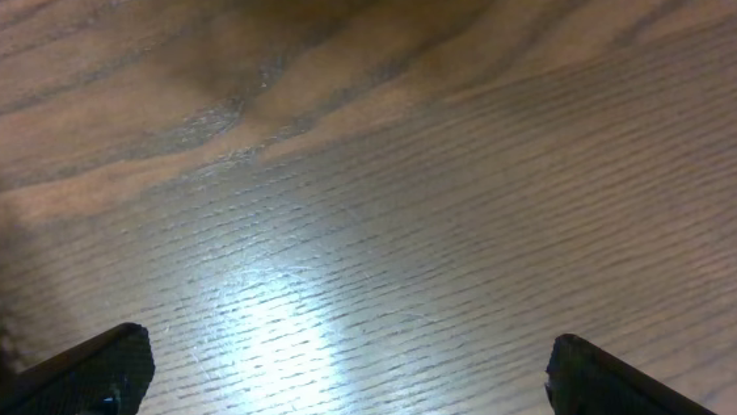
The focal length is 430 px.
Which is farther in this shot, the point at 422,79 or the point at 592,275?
the point at 592,275

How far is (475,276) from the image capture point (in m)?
0.184

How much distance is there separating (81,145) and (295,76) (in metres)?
0.089

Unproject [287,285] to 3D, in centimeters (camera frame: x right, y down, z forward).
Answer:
(-3.4, 3.3, 17.9)

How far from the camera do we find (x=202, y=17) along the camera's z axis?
0.153 meters

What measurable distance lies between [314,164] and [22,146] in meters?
0.115

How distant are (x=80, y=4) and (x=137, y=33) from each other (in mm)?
22

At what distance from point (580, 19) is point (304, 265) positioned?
5.63 inches

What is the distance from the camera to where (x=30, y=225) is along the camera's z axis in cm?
16.6

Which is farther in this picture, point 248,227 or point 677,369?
point 677,369

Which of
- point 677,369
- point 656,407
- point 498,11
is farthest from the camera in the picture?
point 677,369

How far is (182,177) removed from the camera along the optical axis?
0.544ft

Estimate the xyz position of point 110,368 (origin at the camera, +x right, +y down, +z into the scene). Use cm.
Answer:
(-5.1, 3.2, 8.0)

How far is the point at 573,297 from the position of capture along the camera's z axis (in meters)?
0.189

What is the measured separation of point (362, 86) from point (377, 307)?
0.092 meters

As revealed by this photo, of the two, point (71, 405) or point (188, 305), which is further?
point (188, 305)

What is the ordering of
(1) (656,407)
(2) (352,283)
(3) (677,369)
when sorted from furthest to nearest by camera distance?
(3) (677,369), (2) (352,283), (1) (656,407)

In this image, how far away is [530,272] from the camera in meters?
0.185

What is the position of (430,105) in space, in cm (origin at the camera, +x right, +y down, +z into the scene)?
(2.4, -3.9, 16.6)

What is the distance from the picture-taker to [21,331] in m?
0.177

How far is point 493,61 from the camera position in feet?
0.536

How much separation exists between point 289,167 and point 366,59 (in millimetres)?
51

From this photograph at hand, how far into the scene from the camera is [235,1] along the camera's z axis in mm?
152
